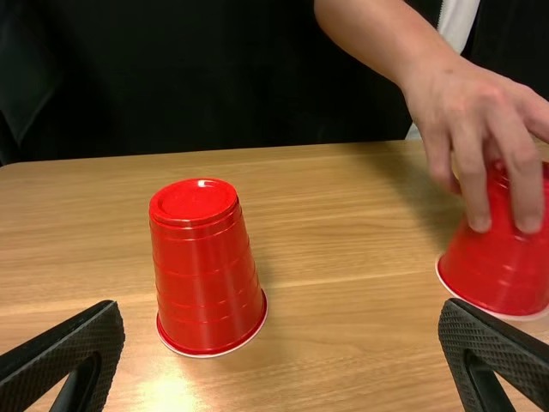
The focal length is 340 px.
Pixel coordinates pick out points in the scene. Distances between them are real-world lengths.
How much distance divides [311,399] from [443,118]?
9.48 inches

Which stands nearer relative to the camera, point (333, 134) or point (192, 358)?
point (192, 358)

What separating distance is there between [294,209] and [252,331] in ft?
0.634

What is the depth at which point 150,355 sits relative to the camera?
0.255m

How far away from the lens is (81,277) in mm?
331

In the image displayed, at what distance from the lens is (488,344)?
6.5 centimetres

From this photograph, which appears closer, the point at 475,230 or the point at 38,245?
the point at 475,230

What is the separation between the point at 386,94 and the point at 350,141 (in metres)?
0.107

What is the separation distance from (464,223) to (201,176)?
367 millimetres

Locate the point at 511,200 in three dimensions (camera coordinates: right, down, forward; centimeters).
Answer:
(18.0, -0.3, 25.6)

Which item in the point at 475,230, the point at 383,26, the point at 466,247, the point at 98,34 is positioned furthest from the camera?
the point at 98,34

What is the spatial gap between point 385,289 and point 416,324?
42mm

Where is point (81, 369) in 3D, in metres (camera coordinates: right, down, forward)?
(-0.039, 0.033, 0.067)

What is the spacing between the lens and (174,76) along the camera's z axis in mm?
584

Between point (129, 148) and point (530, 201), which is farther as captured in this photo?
point (129, 148)

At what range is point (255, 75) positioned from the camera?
0.592 metres

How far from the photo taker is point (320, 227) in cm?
39.9

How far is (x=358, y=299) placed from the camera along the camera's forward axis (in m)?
0.302

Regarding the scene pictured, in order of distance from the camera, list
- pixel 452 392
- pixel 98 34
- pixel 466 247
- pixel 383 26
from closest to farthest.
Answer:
1. pixel 452 392
2. pixel 466 247
3. pixel 383 26
4. pixel 98 34

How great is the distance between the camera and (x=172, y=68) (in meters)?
0.576

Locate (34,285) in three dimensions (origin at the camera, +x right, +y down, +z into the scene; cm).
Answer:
(-23.6, 7.9, 32.2)

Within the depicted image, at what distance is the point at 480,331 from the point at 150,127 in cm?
64.3

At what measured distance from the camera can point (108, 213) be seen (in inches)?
17.06
